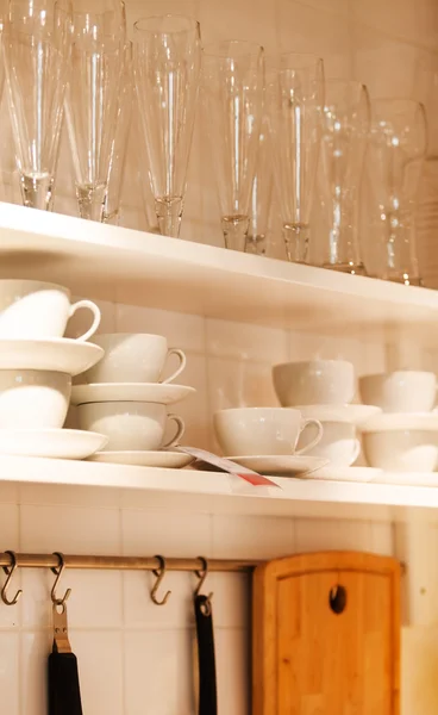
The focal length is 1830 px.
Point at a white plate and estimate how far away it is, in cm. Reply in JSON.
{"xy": [130, 392], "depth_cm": 218.0}
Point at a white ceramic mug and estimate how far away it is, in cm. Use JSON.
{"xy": [262, 431], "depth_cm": 229.9}
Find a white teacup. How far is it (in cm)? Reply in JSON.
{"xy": [130, 424], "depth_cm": 218.0}
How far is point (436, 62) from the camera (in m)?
3.050
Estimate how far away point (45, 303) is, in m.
2.129
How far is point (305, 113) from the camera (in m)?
2.417
